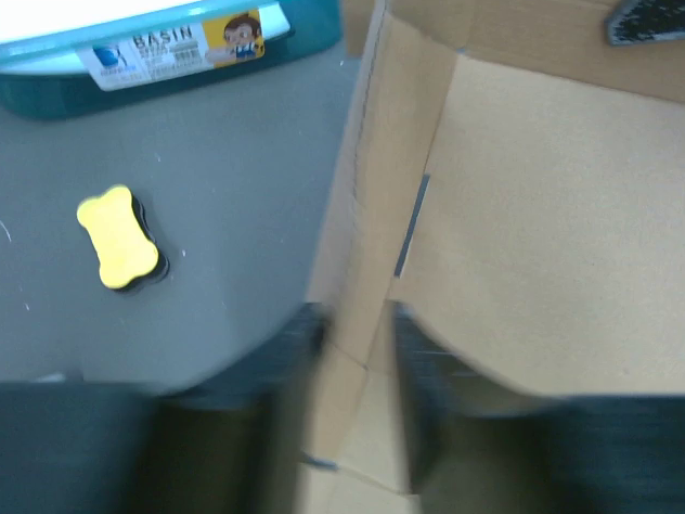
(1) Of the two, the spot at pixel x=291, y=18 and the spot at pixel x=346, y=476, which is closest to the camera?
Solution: the spot at pixel x=346, y=476
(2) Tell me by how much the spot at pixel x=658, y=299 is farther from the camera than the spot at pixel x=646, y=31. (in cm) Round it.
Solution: 3 centimetres
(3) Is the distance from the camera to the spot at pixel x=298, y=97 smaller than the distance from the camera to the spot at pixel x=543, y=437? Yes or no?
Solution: no
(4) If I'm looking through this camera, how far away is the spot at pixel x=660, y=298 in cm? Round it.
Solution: 19 centimetres
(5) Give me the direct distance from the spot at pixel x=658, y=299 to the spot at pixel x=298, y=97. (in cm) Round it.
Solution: 28 centimetres
